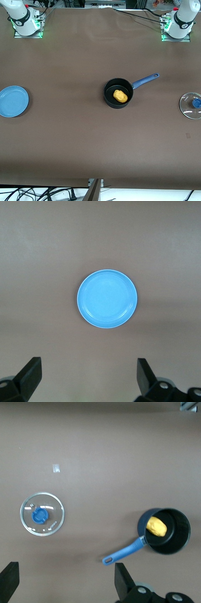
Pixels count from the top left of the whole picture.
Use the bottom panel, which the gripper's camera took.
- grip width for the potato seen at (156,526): 3.2 inches
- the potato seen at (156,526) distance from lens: 23.9 inches
